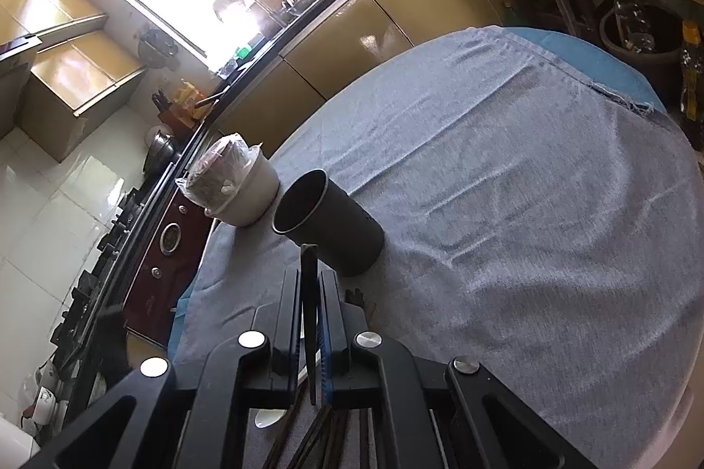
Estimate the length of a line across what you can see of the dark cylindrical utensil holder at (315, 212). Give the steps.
Real span ≈ 12.6 cm
Edges: (287, 189), (368, 268)
Span in the image = √((368 - 287)² + (268 - 189)²) = 113 px
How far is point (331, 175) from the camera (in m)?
0.524
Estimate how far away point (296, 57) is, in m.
1.152
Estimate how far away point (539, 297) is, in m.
0.177
